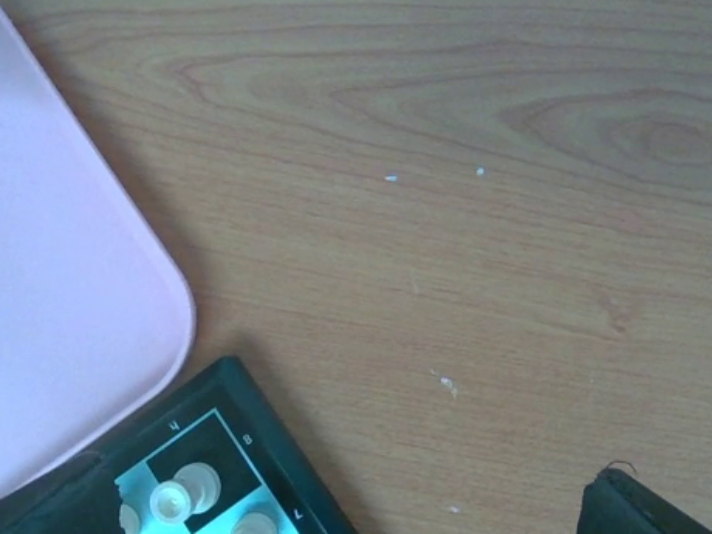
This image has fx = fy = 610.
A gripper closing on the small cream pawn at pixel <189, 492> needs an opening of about 14 mm.
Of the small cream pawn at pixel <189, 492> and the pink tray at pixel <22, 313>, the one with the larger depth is the pink tray.
